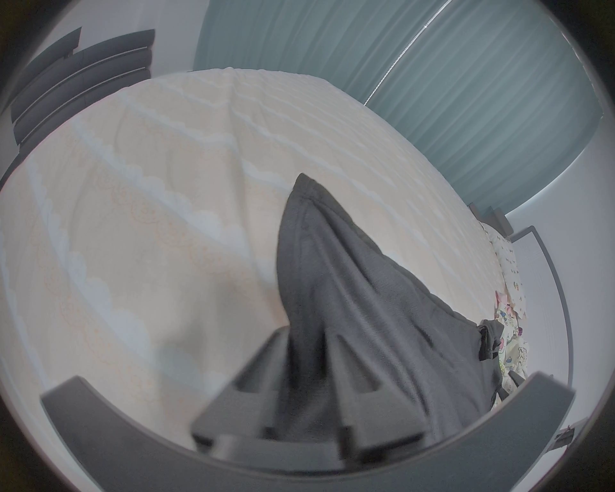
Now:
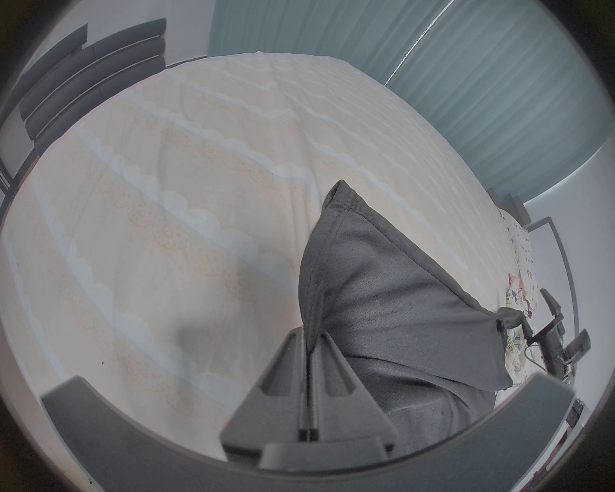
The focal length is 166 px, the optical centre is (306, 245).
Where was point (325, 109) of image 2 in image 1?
[285, 128]
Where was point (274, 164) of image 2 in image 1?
[191, 210]
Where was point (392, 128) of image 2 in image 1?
[367, 148]
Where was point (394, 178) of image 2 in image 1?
[363, 211]
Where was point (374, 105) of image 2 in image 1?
[349, 124]
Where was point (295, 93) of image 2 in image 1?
[252, 112]
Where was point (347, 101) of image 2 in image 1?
[316, 119]
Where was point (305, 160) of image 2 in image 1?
[235, 201]
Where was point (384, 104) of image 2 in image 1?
[360, 122]
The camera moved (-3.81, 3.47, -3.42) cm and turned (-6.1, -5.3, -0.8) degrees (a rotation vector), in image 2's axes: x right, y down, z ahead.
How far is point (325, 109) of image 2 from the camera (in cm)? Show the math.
Same point in image 1: (285, 128)
Lens distortion: too large to triangulate
Depth by eye ≈ 21.4 cm
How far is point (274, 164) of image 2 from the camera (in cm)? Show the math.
Same point in image 1: (191, 210)
Lens distortion: too large to triangulate
Depth by eye ≈ 13.1 cm
